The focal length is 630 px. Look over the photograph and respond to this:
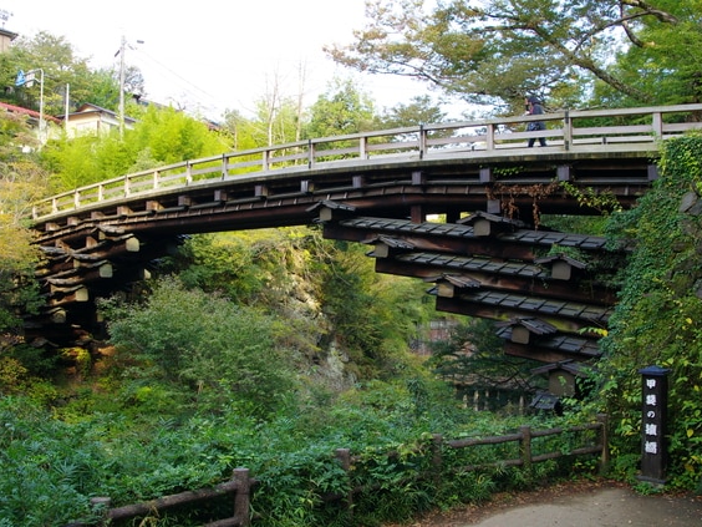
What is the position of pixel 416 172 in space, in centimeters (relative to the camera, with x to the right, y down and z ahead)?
(129, -179, 1239)

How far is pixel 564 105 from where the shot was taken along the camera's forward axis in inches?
743

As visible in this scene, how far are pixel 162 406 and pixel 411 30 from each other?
46.6 feet

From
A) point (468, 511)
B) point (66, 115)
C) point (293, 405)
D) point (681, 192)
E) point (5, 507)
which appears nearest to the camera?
point (5, 507)

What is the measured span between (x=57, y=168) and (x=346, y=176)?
19.4 meters

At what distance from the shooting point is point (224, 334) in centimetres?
1251

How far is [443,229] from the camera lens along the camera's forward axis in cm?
1192

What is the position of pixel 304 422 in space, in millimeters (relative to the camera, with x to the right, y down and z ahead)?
(-699, 2388, 9401)

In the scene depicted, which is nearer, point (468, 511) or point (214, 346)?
point (468, 511)

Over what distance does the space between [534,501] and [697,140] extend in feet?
18.6

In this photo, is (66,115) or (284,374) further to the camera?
(66,115)

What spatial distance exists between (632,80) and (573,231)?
4.19 m

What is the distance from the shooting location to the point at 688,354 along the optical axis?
26.3ft

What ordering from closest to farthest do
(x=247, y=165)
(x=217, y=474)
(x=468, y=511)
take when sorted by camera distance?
(x=217, y=474), (x=468, y=511), (x=247, y=165)

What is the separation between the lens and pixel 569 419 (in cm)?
867

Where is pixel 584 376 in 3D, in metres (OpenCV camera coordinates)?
(3.51, 1.70, 9.42)

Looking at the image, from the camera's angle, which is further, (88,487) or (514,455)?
(514,455)

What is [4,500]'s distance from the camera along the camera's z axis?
13.7 feet

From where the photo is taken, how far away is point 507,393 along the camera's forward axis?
52.8 ft

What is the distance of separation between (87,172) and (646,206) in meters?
23.9

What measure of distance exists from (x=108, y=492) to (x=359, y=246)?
2224cm

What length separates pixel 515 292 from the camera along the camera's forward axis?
35.8 feet

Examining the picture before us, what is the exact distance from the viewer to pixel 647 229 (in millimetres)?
9357
